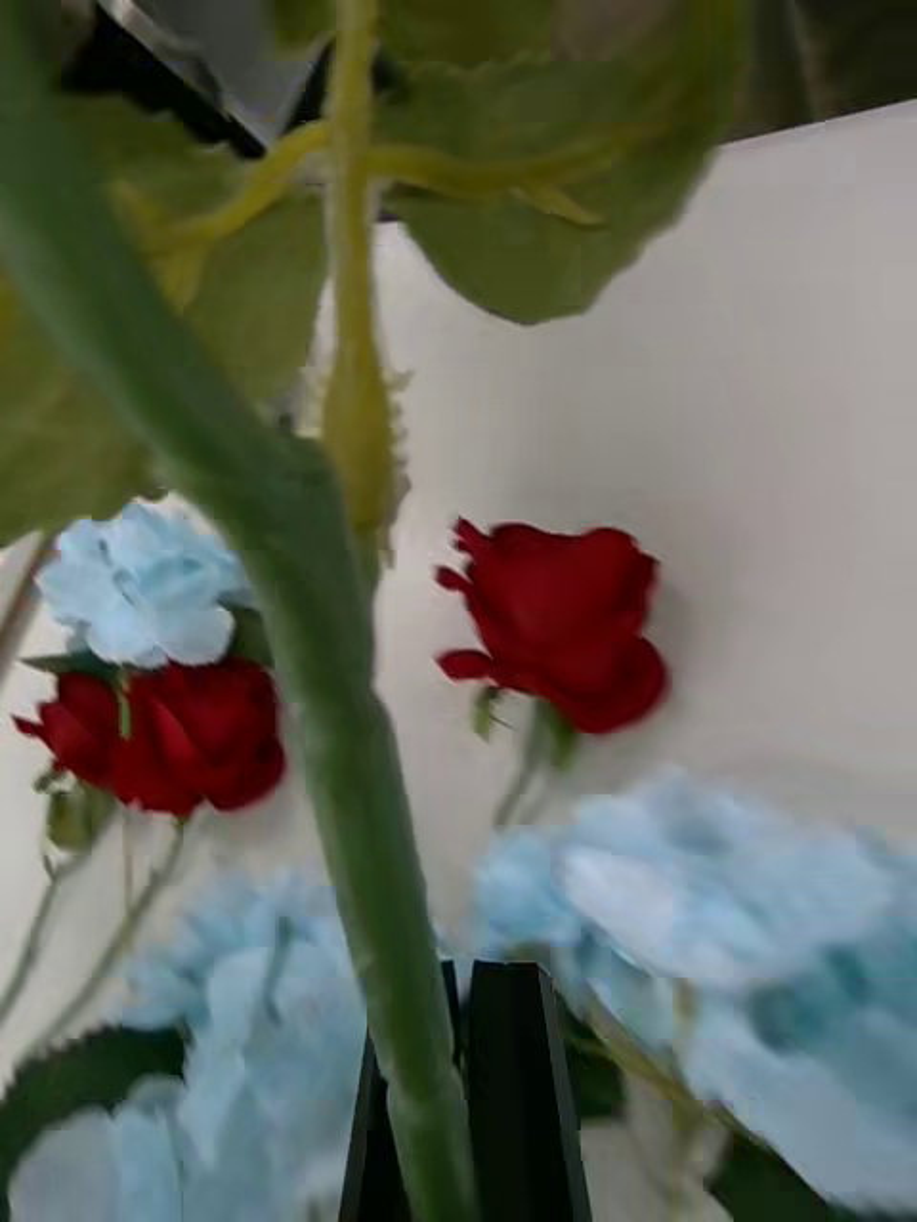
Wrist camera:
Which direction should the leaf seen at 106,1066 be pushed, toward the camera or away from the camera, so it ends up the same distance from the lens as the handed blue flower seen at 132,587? away from the camera
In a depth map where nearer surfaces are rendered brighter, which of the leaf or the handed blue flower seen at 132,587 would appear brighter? the leaf
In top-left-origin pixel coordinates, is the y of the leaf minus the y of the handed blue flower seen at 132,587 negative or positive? positive
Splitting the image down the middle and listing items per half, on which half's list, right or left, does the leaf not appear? right
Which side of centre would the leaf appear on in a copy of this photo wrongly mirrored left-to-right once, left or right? right
